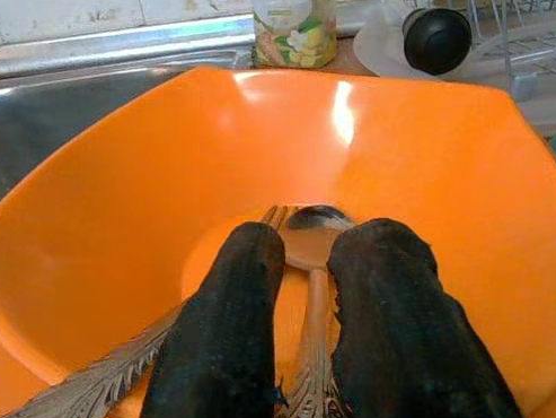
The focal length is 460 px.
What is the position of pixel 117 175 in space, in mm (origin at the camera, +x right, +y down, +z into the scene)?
(-70, -15, 198)

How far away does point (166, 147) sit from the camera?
218mm

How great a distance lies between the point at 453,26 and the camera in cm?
31.0

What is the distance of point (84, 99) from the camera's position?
500mm

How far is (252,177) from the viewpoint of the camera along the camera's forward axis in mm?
231

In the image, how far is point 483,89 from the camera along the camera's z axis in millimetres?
196

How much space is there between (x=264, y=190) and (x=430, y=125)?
0.085 m

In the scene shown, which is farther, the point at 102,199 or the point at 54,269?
the point at 102,199

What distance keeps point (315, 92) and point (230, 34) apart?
324mm

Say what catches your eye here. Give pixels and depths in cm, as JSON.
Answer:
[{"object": "spoon", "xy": [308, 264], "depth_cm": 17.9}, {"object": "fork", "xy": [90, 383], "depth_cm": 9.4}]

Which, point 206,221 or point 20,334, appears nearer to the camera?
point 20,334

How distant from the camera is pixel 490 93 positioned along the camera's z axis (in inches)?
7.61

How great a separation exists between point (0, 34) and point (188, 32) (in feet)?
0.797

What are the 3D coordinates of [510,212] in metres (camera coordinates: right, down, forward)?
(0.079, 0.001, 0.156)

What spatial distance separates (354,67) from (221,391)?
1.335 feet

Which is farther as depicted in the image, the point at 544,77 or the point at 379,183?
the point at 544,77

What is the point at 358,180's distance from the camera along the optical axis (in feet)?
0.722

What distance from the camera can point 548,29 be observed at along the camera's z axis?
389mm
